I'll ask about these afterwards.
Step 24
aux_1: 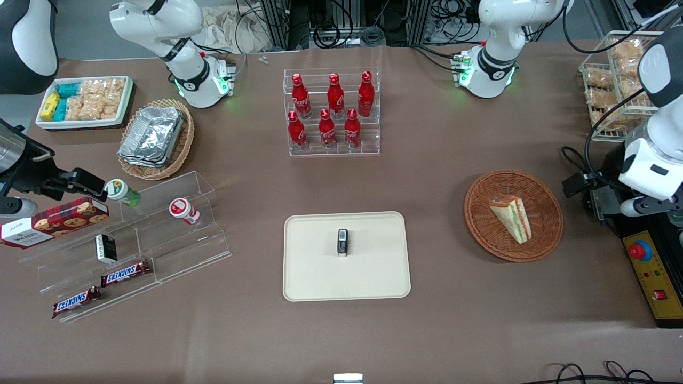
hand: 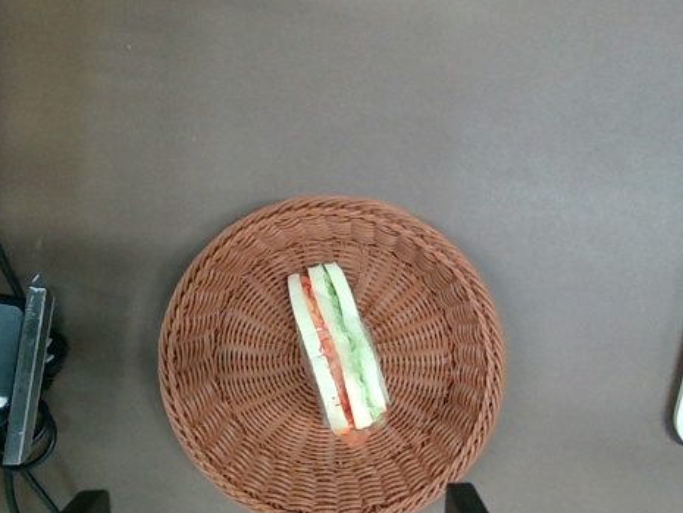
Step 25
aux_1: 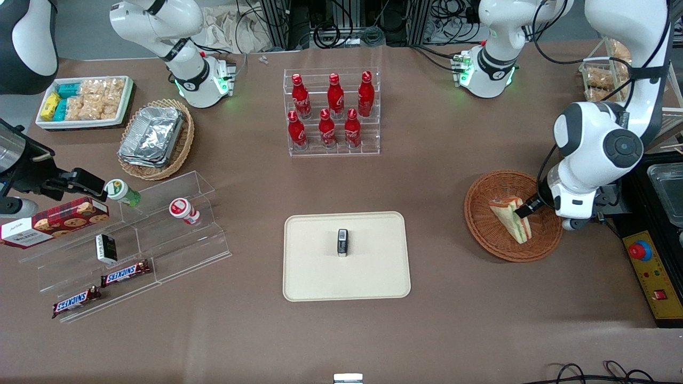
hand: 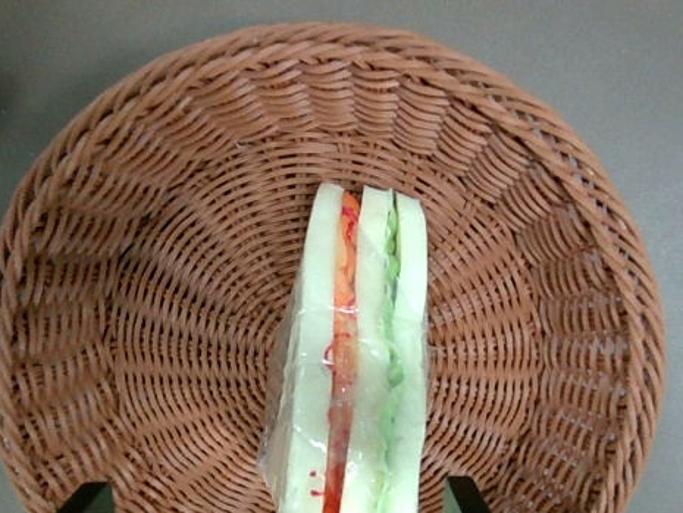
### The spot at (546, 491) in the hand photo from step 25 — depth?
Approximately 26.1 centimetres

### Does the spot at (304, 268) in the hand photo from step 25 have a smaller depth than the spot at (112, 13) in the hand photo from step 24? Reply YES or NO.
YES

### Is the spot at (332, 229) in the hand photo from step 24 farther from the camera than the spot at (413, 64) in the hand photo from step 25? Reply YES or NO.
YES

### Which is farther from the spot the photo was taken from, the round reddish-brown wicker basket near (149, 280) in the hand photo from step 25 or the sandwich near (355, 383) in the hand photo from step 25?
The round reddish-brown wicker basket

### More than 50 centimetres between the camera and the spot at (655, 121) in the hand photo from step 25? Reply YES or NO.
NO

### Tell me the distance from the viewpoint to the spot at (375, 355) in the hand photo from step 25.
Approximately 20.4 centimetres

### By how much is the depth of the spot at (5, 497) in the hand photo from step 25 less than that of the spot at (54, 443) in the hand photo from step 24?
22.9 centimetres

